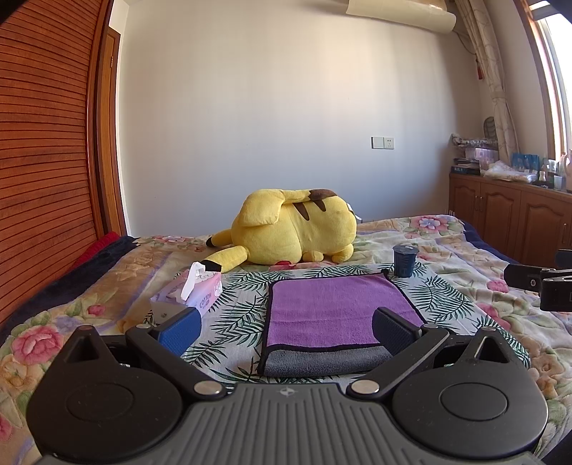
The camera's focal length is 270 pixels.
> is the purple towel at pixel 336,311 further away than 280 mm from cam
Yes
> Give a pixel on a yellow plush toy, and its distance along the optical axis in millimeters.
293,229, 771 mm
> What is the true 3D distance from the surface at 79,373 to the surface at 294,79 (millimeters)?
1868
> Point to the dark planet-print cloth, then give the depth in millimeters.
Not visible
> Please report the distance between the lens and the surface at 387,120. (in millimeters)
1615
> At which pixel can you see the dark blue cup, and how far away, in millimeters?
404,261, 597 mm
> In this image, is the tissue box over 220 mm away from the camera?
Yes
